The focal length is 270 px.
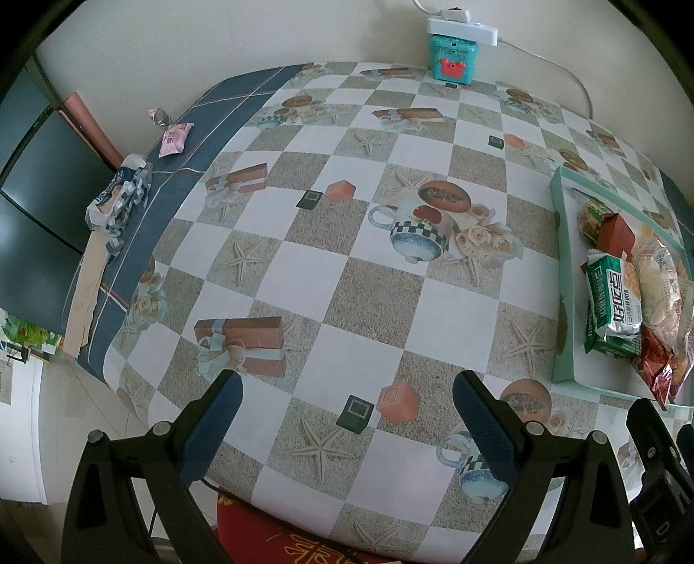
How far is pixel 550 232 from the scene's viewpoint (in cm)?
20.3

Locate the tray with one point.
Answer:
(563, 277)

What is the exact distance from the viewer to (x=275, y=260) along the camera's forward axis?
0.772ft

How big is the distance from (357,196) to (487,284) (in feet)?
0.481

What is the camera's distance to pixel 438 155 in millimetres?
254

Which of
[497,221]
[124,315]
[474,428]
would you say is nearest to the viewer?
[474,428]

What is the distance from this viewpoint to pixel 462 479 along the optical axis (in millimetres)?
146

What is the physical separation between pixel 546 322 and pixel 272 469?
0.252 meters

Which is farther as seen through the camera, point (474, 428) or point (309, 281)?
point (309, 281)

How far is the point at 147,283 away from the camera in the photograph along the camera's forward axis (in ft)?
0.842

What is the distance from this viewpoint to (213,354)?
0.694 ft

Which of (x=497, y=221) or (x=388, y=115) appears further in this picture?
(x=388, y=115)

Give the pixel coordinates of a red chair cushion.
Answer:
(303, 542)

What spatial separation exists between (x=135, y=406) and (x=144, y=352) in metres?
0.062

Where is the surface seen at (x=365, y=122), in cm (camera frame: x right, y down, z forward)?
(2.6, -22.8, 29.2)

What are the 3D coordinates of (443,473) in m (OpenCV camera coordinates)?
(0.069, 0.124, 0.150)

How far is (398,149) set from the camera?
0.265 metres

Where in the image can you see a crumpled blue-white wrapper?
(116, 204)

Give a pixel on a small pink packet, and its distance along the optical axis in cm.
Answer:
(175, 136), 33.2 cm

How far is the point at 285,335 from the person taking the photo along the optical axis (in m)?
0.209

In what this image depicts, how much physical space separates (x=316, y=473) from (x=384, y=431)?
6.0 centimetres
